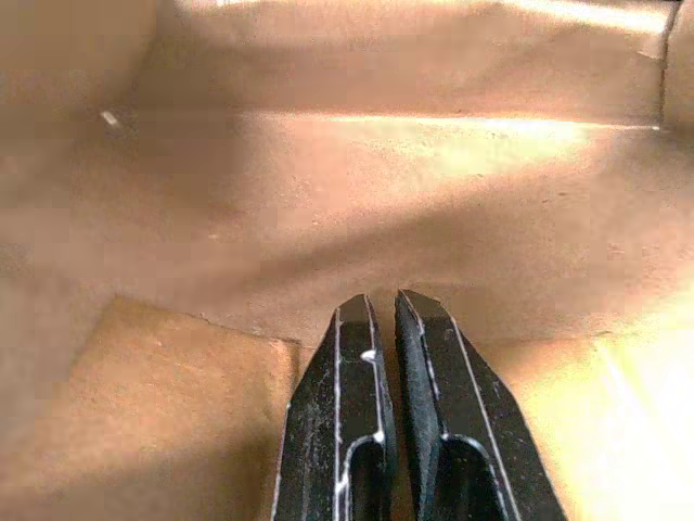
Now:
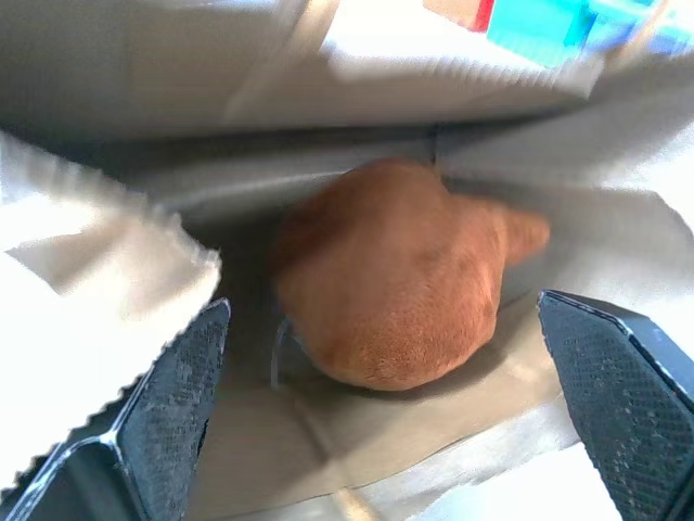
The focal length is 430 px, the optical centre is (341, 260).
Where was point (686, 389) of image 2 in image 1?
moved
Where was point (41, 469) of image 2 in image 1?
moved
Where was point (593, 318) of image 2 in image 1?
on the gripper
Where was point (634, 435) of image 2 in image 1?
on the gripper
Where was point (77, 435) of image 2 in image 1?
moved
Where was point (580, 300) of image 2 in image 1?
on the gripper
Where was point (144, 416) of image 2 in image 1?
on the gripper
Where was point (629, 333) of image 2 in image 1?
on the gripper
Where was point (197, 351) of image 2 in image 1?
on the gripper
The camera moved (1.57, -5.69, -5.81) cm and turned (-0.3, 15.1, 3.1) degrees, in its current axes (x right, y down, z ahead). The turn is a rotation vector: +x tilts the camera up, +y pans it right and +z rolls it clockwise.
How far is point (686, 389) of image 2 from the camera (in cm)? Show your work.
Same point in image 1: it moved, so can't triangulate
Depth ≈ 5.7 cm
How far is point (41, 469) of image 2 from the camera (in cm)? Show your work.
Same point in image 1: it moved, so can't triangulate
Depth ≈ 5.1 cm
